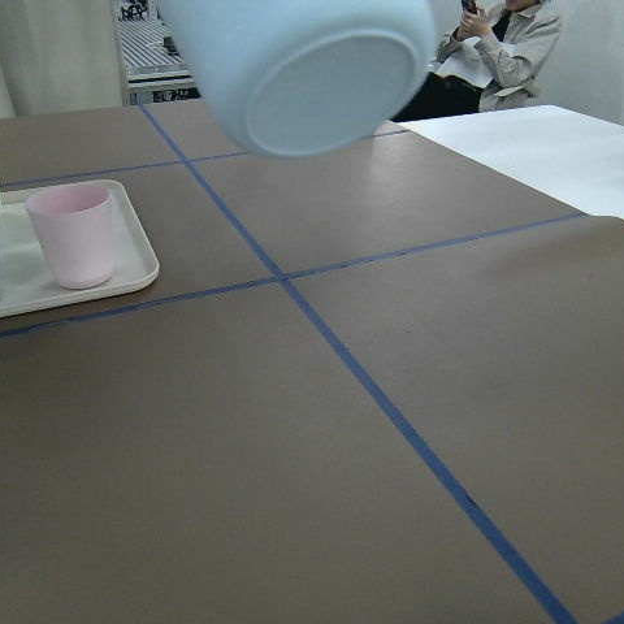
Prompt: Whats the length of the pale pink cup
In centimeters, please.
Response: It's 10.2 centimeters long.

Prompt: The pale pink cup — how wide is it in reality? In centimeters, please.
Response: It's about 6.5 centimeters across.

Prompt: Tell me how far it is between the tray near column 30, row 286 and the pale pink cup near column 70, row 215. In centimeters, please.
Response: Just about 10.3 centimeters.

